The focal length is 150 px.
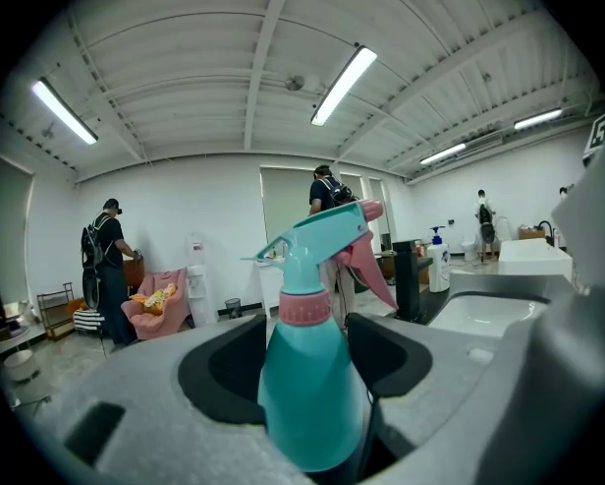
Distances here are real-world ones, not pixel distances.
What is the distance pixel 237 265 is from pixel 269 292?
0.750 m

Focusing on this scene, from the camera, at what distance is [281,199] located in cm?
275.1

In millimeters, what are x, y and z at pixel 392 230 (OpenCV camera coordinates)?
(2593, -345, 3868)

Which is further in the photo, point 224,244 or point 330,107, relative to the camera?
point 224,244

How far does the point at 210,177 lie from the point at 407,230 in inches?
204.51

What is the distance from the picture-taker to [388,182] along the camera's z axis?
12.738 ft

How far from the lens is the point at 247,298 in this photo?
227.7cm

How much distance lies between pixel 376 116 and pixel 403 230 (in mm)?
3254

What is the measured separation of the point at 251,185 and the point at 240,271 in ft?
4.914

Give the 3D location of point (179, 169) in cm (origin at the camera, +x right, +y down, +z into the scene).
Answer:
(-213.3, -125.2, 199.8)

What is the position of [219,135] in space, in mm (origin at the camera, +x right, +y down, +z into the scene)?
(-1399, -1788, 1991)

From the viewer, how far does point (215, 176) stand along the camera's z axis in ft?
7.369

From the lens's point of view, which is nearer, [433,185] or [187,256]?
[187,256]

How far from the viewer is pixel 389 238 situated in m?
3.950

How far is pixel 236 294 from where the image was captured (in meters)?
2.210

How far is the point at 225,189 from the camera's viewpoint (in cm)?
230.7

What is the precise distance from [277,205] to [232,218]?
2.800 feet

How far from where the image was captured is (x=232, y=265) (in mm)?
2248

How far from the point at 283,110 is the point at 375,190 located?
315.5 centimetres

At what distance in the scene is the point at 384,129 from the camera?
7.259 ft

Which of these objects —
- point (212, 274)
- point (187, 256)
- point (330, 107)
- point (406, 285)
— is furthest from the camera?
point (212, 274)

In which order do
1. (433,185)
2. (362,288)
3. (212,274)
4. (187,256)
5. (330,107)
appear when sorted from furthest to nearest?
(433,185) > (362,288) > (212,274) > (187,256) > (330,107)

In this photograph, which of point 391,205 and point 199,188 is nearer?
point 199,188
